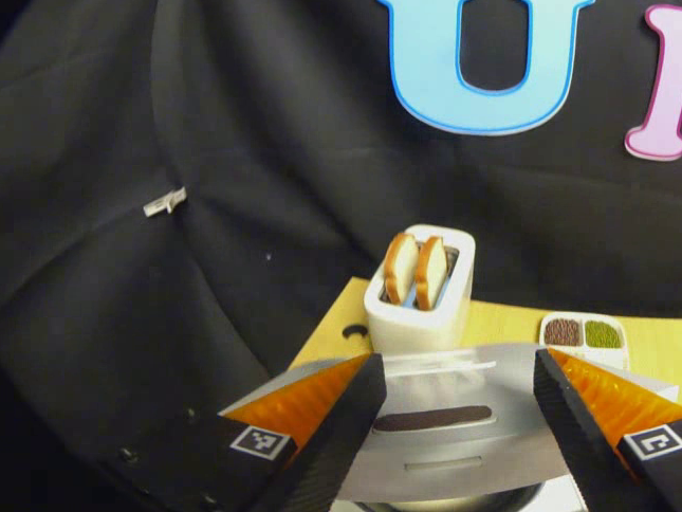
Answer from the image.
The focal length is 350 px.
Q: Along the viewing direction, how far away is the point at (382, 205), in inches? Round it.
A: 24in from the camera.
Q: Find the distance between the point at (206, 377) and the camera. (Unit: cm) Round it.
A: It's roughly 84cm from the lens.
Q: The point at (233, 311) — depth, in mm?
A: 841mm, roughly.
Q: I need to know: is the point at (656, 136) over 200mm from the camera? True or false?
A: True
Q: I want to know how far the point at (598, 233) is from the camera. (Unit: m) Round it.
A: 0.46m, roughly.
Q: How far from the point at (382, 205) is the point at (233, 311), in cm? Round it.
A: Approximately 51cm.
